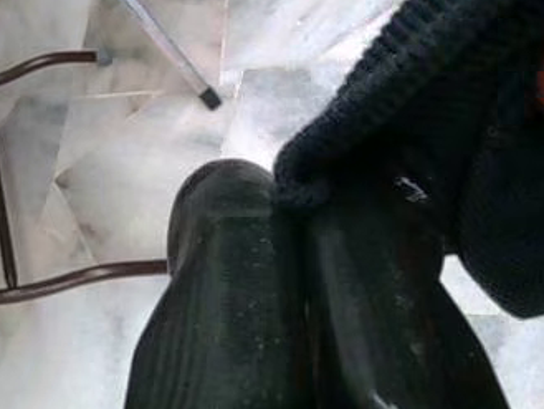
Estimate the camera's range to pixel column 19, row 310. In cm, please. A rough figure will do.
About 93 cm.
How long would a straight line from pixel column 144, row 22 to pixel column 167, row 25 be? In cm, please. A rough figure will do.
About 18 cm.
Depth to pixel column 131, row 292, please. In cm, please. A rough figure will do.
About 88 cm.
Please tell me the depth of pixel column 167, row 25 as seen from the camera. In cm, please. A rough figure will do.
About 106 cm.
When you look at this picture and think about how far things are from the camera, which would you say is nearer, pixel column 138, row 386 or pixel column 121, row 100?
Pixel column 138, row 386.
